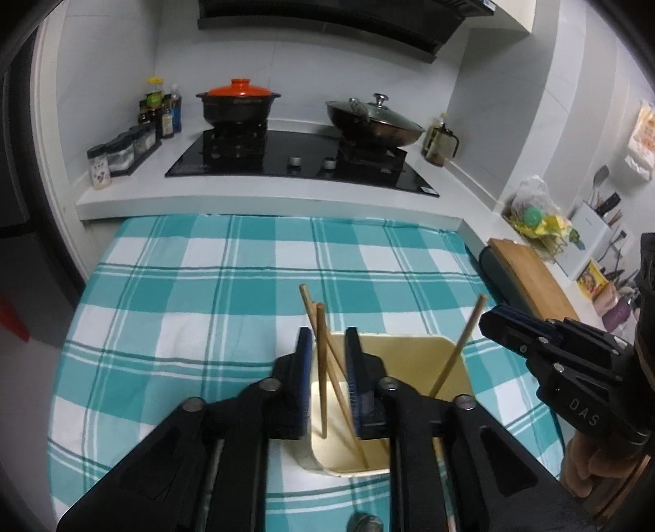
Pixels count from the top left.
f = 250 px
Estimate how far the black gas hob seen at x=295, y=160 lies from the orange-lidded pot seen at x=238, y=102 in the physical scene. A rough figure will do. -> 9 inches
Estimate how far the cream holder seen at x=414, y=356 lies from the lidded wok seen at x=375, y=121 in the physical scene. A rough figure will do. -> 23 inches
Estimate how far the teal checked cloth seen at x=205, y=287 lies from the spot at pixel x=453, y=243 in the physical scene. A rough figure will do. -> 23 inches
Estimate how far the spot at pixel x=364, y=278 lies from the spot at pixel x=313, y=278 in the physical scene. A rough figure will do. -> 4 inches
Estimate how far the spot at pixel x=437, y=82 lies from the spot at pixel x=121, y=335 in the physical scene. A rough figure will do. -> 51 inches
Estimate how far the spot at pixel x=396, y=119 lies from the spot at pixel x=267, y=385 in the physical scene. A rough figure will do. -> 30 inches
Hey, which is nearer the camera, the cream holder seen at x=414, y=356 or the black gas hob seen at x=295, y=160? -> the cream holder
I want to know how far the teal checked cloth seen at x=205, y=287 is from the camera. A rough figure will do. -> 15 inches
